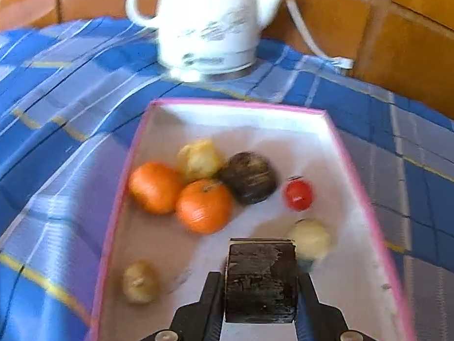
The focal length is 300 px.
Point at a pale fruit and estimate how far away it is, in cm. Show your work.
Position in the image: (310, 238)
Edges: (293, 227), (323, 258)
Size in the image = sqrt((323 - 293)^2 + (258 - 227)^2) = 43 px
True size: about 3.0 cm
Depth = focal length * true size / size in the image = 300 * 3.0 / 43 = 20.9 cm
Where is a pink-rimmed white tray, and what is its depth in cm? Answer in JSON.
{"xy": [358, 198], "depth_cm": 24.0}
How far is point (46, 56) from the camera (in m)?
0.429
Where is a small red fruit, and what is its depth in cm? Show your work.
Position in the image: (299, 194)
Edges: (293, 177), (302, 210)
Size in the image = sqrt((302 - 293)^2 + (210 - 177)^2) = 34 px
True size: about 2.8 cm
Depth = focal length * true size / size in the image = 300 * 2.8 / 34 = 24.7 cm
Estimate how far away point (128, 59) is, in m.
0.412
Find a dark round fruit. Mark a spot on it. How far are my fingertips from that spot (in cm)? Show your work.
Where the fingertips would meet: pixel (255, 279), depth: about 13.1 cm
Dark round fruit: pixel (249, 177), depth: about 23.9 cm
Forward = object depth - fingertip depth = 23.9 - 13.1 = 10.8 cm
Right of the fingertips: about -0.5 cm
Down from the fingertips: about -5.4 cm
Straight-line distance = sqrt(forward^2 + right^2 + down^2) = sqrt(10.8^2 + (-0.5)^2 + (-5.4)^2) = 12.1 cm
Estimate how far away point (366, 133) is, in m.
0.372
